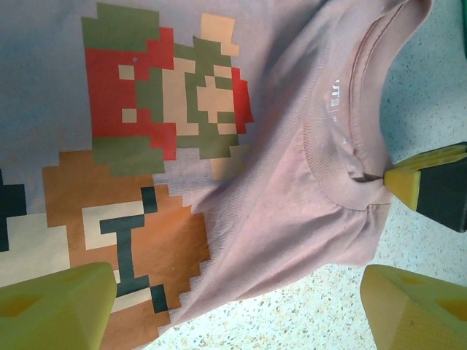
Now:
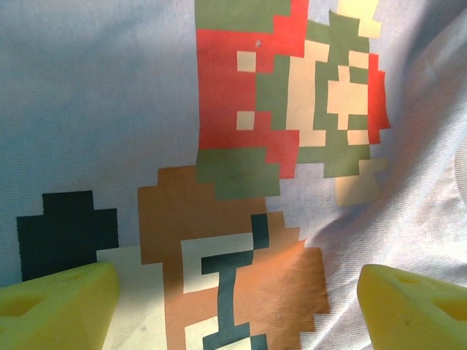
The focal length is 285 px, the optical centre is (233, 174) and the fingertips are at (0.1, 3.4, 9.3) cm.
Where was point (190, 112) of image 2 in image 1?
[83, 109]
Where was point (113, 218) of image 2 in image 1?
[21, 191]
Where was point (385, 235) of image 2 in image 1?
[245, 195]
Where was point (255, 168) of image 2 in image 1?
[141, 152]
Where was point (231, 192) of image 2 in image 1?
[123, 170]
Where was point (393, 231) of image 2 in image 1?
[251, 192]
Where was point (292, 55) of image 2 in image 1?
[164, 68]
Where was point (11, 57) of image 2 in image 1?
out of view
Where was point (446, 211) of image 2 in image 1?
[302, 182]
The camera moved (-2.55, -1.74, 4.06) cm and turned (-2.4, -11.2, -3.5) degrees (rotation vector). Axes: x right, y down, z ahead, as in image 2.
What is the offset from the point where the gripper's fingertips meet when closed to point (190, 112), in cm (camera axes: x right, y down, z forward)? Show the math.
Same point in image 1: (83, 109)
Lens distortion: small
With the camera's turn undone = (83, 109) rotated by (2.4, 11.2, 3.5) degrees = (151, 95)
Parallax in x = 151 − 190 = -39 px
Pixels from centre = 151 − 233 = -82 px
Depth = (focal length × move right − pixels from centre × move ahead) / parallax = (285 × (-2.55) − (-82) × 4.06) / (-39) = (-726.75 − (-332.92)) / (-39) = -393.83 / (-39) = 10.1 cm
Right of the camera = (x − centre x) × depth / focal length = (190 − 233) × 10.1 / 285 = -1.5 cm
Down from the camera = (y − centre y) × depth / focal length = (112 − 174) × 10.1 / 285 = -2.2 cm
Offset = (right, down, depth) − fingertips = (-1.5, -2.2, 10.1) − (0.1, 3.4, 9.3) = (-1.6, -5.6, 0.8) cm
If I closed now, would that point be between the fingertips? no
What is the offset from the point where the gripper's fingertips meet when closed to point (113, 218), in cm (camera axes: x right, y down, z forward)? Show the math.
Same point in image 1: (21, 191)
Lens distortion: small
With the camera's turn undone = (21, 191) rotated by (2.4, 11.2, 3.5) degrees = (97, 168)
Parallax in y = 168 − 218 = -50 px
Pixels from centre = 168 − 174 = -6 px
Depth = (focal length × move down − pixels from centre × move ahead) / parallax = (285 × (-1.74) − (-6) × 4.06) / (-50) = (-495.9 − (-24.36)) / (-50) = -471.54 / (-50) = 9.4 cm
Right of the camera = (x − centre x) × depth / focal length = (113 − 233) × 9.4 / 285 = -4.0 cm
Down from the camera = (y − centre y) × depth / focal length = (218 − 174) × 9.4 / 285 = 1.5 cm
Offset = (right, down, depth) − fingertips = (-4.0, 1.5, 9.4) − (0.1, 3.4, 9.3) = (-4.1, -1.9, 0.1) cm
If I closed now, would that point be between the fingertips? maybe
